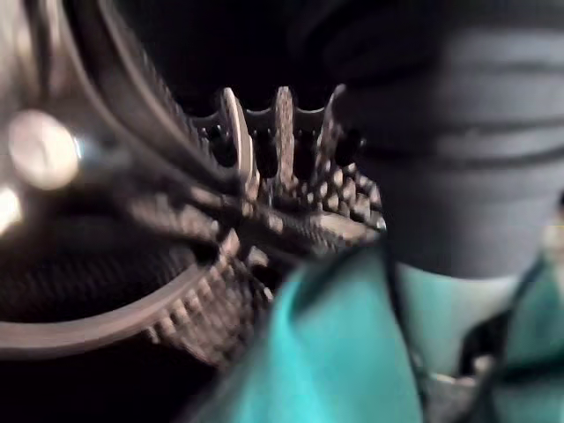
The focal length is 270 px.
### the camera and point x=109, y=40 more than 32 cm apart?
no

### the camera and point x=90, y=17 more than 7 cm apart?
yes

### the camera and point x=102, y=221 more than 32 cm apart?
no

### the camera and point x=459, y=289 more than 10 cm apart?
no

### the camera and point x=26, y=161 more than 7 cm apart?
yes

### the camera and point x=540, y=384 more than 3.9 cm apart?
yes

